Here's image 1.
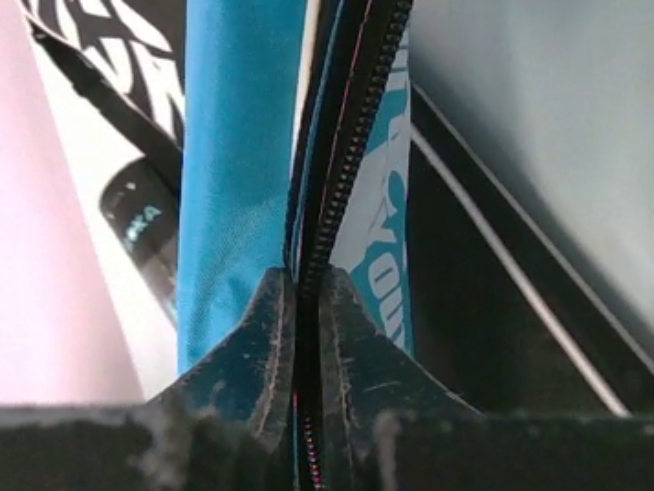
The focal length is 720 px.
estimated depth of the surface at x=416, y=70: 29 cm
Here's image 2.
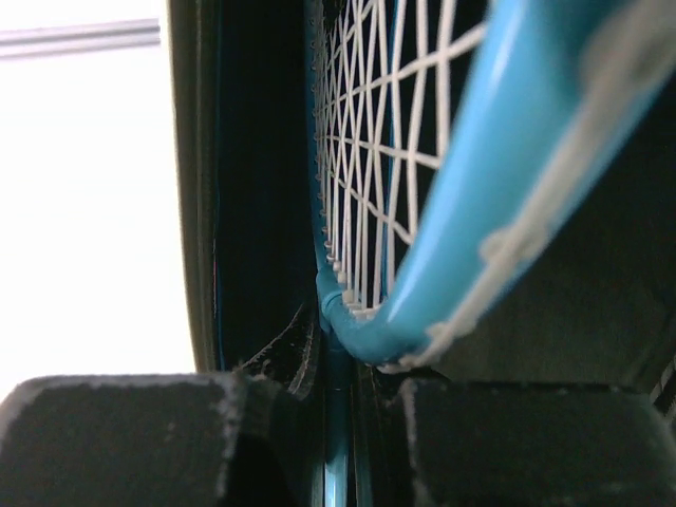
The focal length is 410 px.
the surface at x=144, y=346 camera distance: 73 cm
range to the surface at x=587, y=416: 3 cm
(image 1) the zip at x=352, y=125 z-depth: 12 cm
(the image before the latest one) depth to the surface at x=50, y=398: 75 cm
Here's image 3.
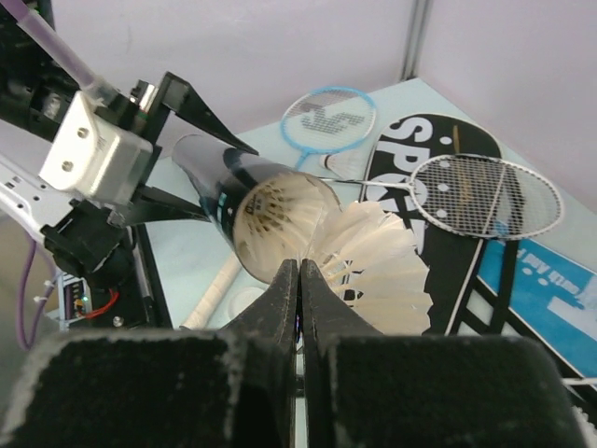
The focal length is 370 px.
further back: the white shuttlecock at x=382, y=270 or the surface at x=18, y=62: The surface at x=18, y=62
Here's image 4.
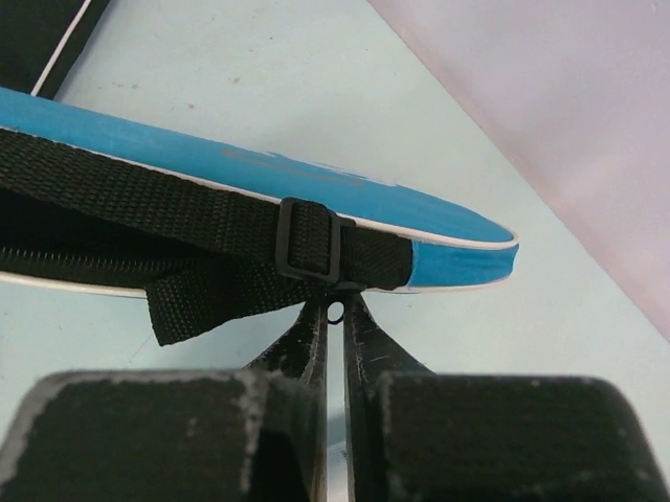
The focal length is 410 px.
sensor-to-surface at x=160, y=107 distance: 34 cm
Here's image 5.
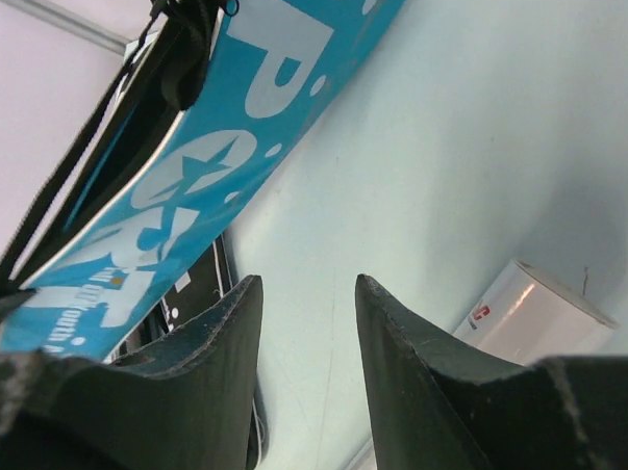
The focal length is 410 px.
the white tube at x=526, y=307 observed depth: 23 cm
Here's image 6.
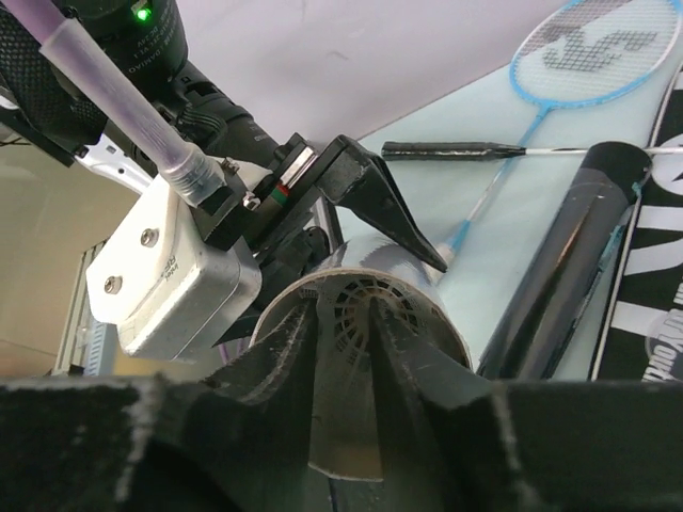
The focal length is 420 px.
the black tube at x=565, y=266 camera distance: 41 cm
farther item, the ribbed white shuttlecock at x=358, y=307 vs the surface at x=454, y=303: The surface at x=454, y=303
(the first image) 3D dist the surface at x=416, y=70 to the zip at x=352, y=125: 18 cm
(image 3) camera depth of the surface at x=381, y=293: 16 cm
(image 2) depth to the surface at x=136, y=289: 72 cm
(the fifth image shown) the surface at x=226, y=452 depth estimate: 9 cm
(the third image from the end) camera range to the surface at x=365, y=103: 41 cm
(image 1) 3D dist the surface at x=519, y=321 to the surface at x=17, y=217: 61 cm
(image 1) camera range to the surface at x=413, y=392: 9 cm
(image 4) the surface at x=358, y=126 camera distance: 40 cm
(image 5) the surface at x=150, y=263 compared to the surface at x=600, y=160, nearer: The surface at x=600, y=160
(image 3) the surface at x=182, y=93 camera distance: 25 cm
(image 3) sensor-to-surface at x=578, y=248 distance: 56 cm
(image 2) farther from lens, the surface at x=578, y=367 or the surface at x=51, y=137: The surface at x=51, y=137
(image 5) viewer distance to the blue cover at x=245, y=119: 30 cm
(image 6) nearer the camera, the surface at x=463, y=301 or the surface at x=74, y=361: The surface at x=463, y=301
